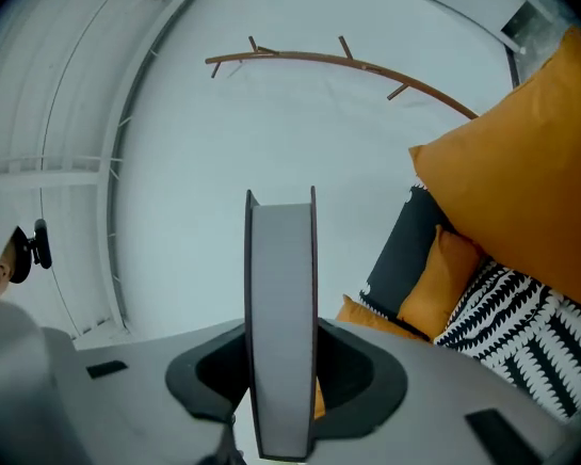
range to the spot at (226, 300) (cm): 79
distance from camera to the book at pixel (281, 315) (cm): 8
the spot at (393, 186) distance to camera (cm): 57
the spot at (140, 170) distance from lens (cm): 87
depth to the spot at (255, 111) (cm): 63
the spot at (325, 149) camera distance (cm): 61
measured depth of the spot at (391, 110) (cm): 51
